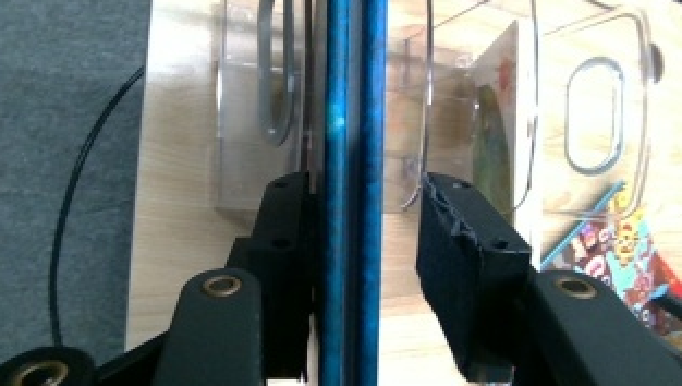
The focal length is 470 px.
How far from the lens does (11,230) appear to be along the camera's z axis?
2.578 ft

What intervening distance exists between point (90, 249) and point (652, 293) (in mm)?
865

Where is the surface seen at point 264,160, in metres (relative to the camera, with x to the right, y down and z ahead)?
(-0.052, -0.022, 0.321)

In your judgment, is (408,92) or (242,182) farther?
(408,92)

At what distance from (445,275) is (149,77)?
268mm

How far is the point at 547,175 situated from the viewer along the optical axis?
476 millimetres

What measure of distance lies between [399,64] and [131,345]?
11.50 inches

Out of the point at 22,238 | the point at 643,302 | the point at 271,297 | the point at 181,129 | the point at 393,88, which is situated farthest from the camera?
the point at 22,238

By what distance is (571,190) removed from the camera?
49.2cm

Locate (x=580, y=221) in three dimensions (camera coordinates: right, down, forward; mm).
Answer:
(249, 30, 500)

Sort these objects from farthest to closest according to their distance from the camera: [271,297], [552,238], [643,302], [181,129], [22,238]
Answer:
[22,238] → [643,302] → [552,238] → [181,129] → [271,297]

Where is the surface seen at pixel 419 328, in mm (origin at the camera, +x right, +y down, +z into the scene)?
(67, 116, 405)

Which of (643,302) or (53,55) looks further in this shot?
(53,55)

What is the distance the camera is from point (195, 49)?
12.35 inches

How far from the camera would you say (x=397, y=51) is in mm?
395

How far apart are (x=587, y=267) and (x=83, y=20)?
88.7 centimetres

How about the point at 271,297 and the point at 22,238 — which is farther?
the point at 22,238

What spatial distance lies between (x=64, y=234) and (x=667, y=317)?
91.1cm

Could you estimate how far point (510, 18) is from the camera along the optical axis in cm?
45.7

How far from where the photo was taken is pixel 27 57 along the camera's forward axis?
79.7 centimetres

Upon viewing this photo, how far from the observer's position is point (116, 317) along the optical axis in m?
0.867

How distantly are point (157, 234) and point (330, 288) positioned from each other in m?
0.247

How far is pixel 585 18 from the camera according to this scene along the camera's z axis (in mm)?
338
